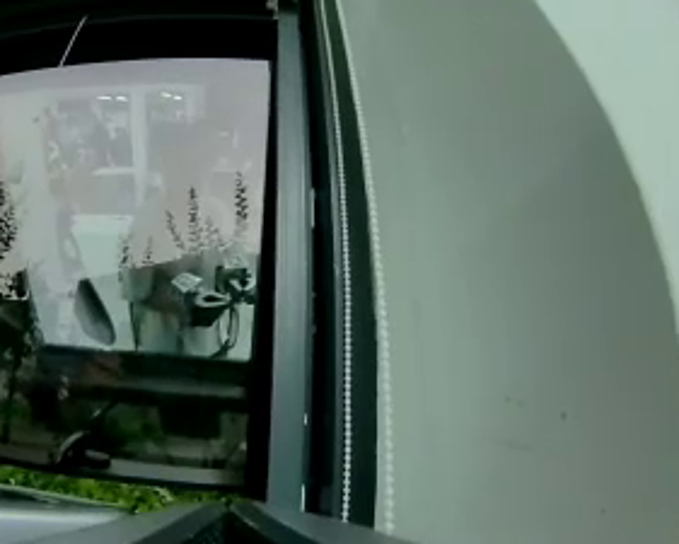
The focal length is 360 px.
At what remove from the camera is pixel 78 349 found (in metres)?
0.473

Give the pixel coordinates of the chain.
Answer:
[346, 320]

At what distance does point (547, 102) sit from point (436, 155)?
3.87 inches

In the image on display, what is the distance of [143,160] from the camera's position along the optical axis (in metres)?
0.530

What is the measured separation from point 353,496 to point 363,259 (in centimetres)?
19.2

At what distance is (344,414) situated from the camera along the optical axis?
27.1 centimetres

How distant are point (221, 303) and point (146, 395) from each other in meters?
0.195

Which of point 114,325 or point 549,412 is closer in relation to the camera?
point 549,412

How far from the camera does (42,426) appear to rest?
1.440ft

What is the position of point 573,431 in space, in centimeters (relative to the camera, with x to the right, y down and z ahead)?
(7.9, 4.8, 10.9)

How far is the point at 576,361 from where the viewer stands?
0.116 meters

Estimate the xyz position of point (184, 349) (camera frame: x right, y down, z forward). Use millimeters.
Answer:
(-238, 118, 522)

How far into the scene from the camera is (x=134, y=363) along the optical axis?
498mm

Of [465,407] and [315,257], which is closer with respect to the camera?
[465,407]

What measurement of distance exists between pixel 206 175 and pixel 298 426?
0.432m

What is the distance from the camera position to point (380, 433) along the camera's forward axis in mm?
261

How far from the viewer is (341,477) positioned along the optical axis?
254 millimetres

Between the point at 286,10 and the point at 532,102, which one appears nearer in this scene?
the point at 532,102
